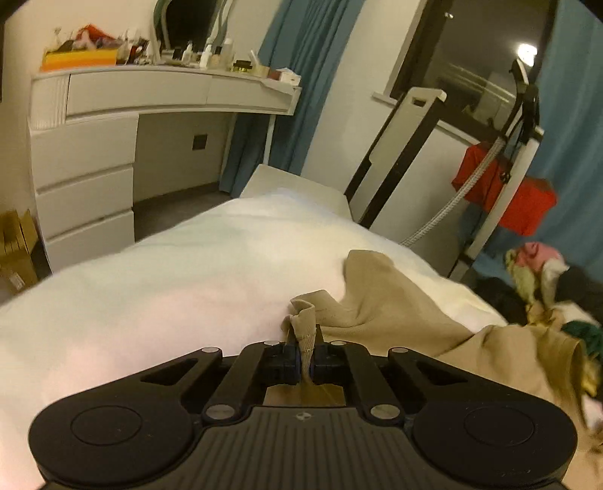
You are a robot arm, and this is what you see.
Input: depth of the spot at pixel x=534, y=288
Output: 792 millimetres
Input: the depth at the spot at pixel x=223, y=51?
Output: 993 millimetres
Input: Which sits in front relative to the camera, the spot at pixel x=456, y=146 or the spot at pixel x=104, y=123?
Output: the spot at pixel x=104, y=123
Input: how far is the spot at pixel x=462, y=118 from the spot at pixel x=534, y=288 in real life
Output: 890 millimetres
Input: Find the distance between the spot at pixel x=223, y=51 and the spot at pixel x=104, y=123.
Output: 744 millimetres
